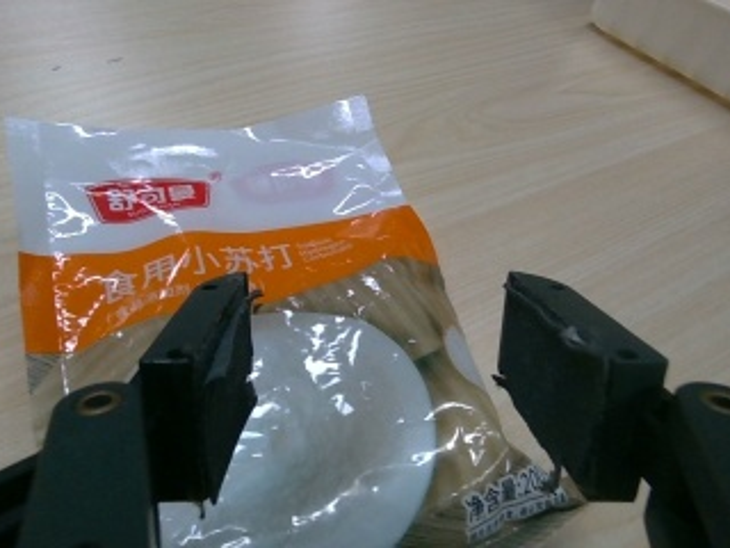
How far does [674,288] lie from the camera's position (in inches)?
9.01

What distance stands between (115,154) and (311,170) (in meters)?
0.081

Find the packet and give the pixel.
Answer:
(309, 261)

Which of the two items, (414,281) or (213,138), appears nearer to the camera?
(414,281)

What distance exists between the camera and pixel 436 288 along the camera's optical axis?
192 millimetres

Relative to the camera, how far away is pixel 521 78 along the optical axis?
0.343m

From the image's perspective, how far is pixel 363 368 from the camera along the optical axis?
0.154m

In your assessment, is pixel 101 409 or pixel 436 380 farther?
pixel 436 380

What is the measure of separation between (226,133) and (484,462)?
17.1 cm

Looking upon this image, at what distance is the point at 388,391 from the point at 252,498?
0.049 metres

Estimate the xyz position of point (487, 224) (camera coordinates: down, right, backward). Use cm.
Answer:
(-2.3, 5.8, -24.0)

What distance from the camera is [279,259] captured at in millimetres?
185

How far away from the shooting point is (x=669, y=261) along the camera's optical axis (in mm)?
241

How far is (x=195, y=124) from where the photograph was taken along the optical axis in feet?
0.856

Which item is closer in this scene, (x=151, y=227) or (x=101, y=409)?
(x=101, y=409)

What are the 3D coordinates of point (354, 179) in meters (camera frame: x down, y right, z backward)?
(-0.042, -0.005, -0.222)

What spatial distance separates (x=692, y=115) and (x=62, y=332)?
385 mm

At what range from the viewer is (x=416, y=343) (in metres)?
0.168
